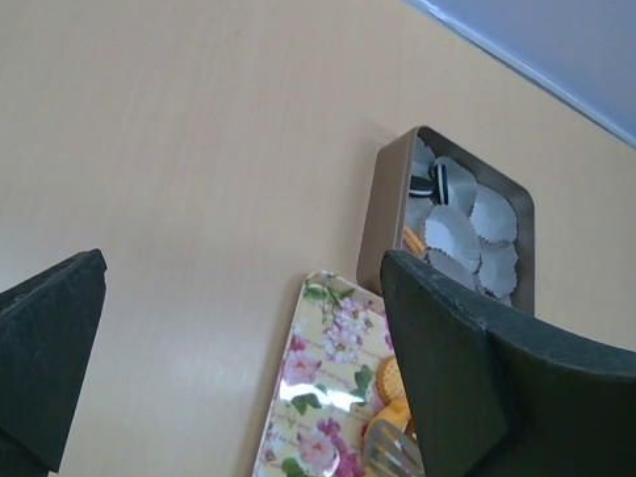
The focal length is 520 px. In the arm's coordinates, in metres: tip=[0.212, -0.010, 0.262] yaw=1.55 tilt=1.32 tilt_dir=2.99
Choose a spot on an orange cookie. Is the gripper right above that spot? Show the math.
Orange cookie: at (388, 380)
Spot straight below the gripper: (88, 353)
Gap right in the image ≈ 0.256 m
Gap up in the image ≈ -0.012 m
Image right, in the arm's axes = (cos(yaw), sin(yaw)) = (cos(1.55), sin(1.55)) = (0.021, 1.000)
Image up, in the arm's axes = (-sin(yaw), cos(yaw)) = (-1.000, 0.021)
Move = gap right × image right + gap up × image up = 0.256 × (0.021, 1.000) + (-0.012) × (-1.000, 0.021) = (0.017, 0.256) m
New position = tip + move = (0.212, -0.010) + (0.017, 0.256) = (0.229, 0.246) m
Distance to move = √(0.017² + 0.256²) = 0.257 m
Lined up (within 0.02 m)? 0.257 ≥ 0.02, so no
